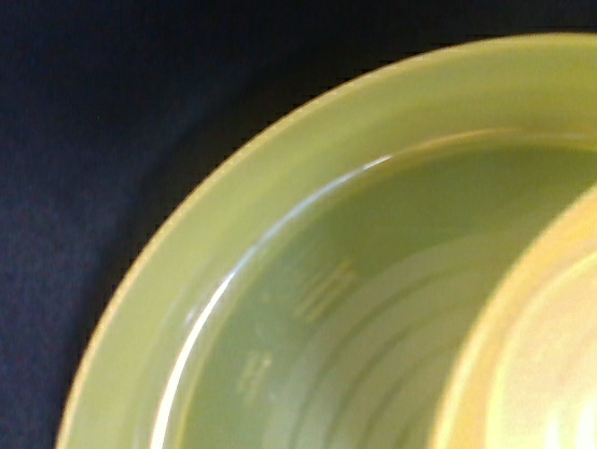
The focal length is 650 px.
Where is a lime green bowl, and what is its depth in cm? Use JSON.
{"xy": [297, 309], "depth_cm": 13.8}
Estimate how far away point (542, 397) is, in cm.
13.6
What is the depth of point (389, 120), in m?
0.130
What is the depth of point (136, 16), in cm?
14.1
